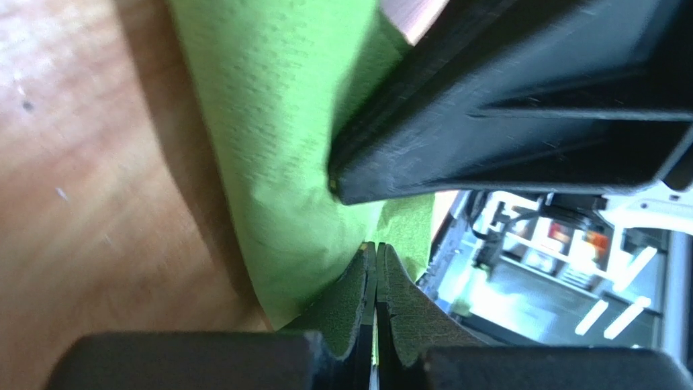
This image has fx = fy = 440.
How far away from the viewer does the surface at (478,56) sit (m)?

0.083 metres

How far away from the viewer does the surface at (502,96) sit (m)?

0.090 metres

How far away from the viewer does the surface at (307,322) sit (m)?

0.084 metres

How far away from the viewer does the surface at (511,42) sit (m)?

0.079 metres

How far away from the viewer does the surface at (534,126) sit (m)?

0.099 metres

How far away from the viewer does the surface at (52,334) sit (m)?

0.063 metres

